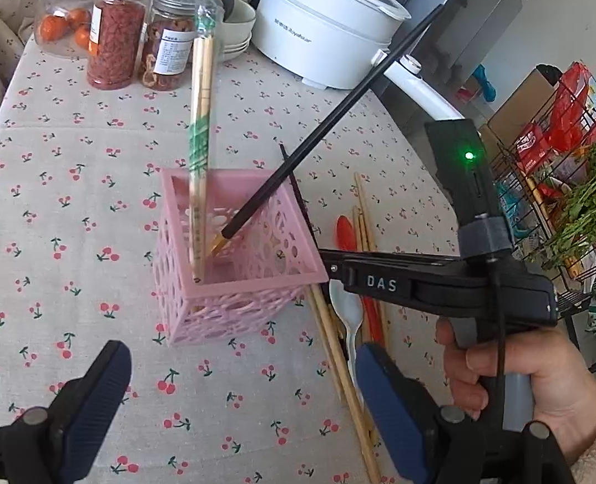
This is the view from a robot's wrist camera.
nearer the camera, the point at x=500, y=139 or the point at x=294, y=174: the point at x=294, y=174
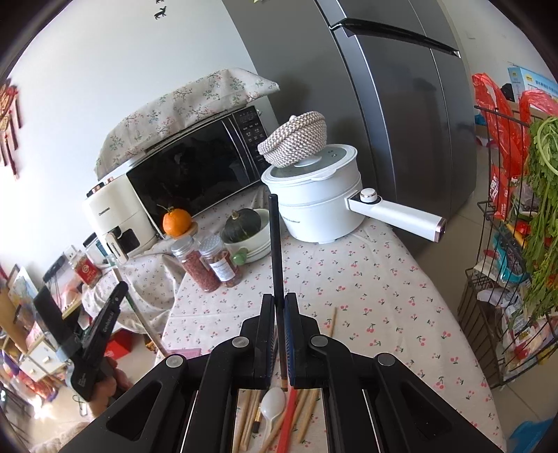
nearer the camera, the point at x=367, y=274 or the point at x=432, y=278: the point at x=367, y=274
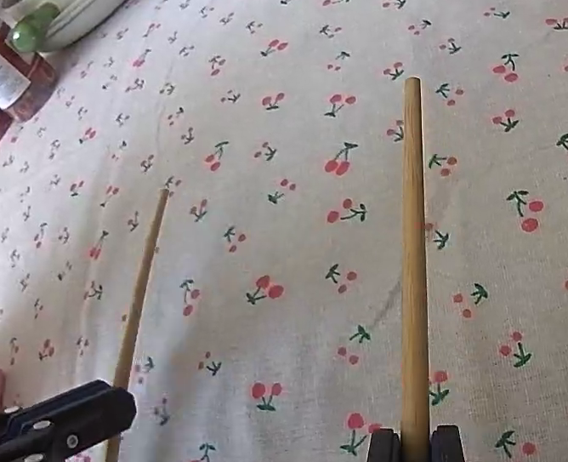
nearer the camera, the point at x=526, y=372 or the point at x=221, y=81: the point at x=526, y=372
